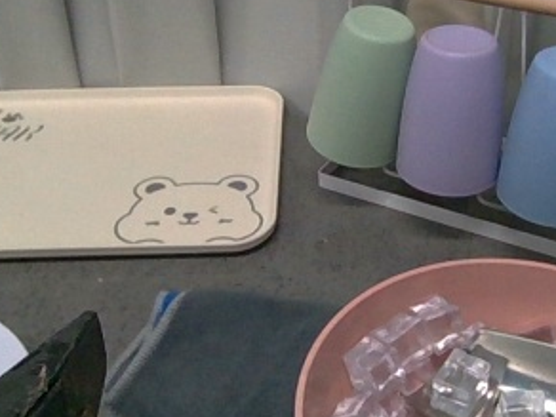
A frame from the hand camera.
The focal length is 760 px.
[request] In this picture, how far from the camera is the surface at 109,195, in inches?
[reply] 25.8 in
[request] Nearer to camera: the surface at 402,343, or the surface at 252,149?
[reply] The surface at 402,343
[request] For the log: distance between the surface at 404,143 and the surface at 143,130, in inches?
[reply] 11.8 in
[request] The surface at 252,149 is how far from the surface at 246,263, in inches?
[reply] 6.5 in
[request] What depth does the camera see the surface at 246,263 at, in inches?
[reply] 22.7 in
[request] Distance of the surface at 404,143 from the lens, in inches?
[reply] 21.6 in
